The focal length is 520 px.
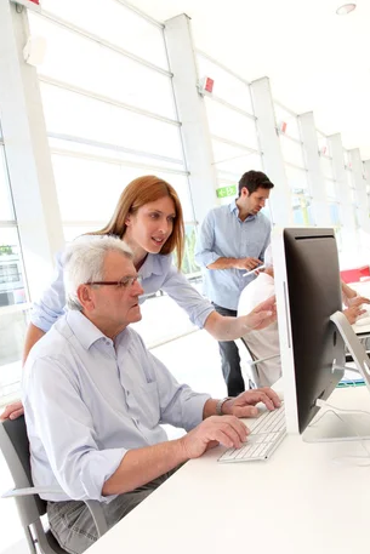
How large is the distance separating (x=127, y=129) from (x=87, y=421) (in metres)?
5.95

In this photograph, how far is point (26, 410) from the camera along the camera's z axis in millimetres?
1306

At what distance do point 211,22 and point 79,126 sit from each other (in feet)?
9.62

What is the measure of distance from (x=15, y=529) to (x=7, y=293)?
296 cm

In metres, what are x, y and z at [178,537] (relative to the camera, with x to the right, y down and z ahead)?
(-0.01, 0.43, 0.84)

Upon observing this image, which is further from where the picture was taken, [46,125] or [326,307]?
[46,125]

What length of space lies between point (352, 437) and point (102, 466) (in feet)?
1.85

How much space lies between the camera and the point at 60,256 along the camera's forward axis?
170 centimetres

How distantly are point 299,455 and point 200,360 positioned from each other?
4.62 m

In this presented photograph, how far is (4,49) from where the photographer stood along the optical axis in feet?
15.7

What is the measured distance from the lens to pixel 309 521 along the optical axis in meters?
0.84

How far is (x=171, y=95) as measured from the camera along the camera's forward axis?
7.82m

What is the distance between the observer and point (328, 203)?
1411 cm

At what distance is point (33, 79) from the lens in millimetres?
4849

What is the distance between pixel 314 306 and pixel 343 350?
274mm

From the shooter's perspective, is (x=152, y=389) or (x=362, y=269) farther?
(x=362, y=269)

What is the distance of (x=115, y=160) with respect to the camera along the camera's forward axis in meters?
6.37

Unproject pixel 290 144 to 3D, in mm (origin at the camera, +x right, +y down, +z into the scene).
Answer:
(2503, -3133, 12571)

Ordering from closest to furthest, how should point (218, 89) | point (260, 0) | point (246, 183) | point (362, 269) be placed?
point (246, 183)
point (362, 269)
point (260, 0)
point (218, 89)

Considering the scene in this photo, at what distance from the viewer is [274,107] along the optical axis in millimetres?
11033

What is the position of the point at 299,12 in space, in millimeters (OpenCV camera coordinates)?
(1621, -3763, 7632)

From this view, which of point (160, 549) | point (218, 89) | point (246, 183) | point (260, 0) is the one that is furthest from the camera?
point (218, 89)

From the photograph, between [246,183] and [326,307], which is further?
[246,183]
